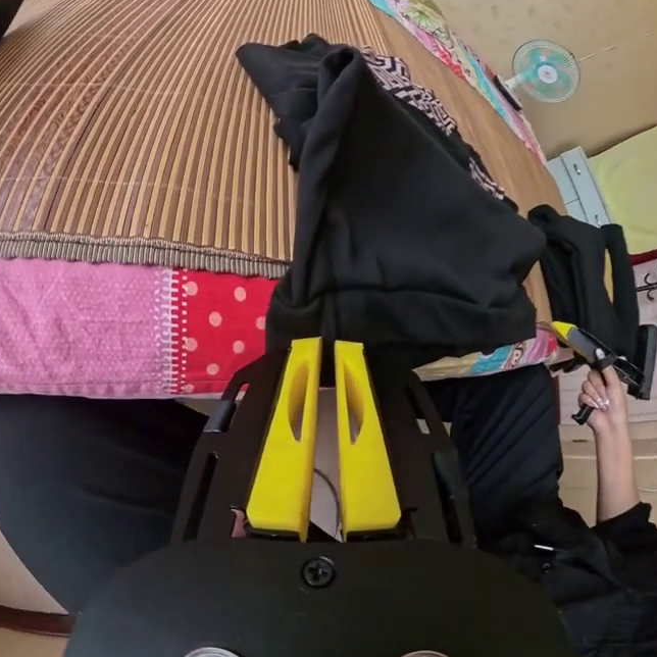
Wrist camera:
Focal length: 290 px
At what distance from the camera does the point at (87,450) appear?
0.127 m.

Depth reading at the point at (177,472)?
0.167 m.

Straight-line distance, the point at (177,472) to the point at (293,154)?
0.256 m.

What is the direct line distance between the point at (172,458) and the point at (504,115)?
1.513 m.

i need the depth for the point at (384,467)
0.071 m.

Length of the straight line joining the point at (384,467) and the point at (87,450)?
0.174 m.

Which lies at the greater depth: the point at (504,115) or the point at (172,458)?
The point at (504,115).

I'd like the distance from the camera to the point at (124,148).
0.149 m.

